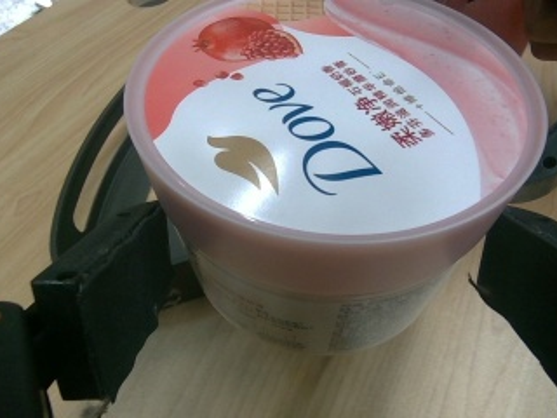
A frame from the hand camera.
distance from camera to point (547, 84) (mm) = 277
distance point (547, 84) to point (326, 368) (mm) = 267
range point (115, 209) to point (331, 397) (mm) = 164
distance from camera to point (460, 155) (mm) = 68
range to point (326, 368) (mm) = 179
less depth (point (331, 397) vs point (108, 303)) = point (108, 303)
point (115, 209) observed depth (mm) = 235
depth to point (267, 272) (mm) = 68
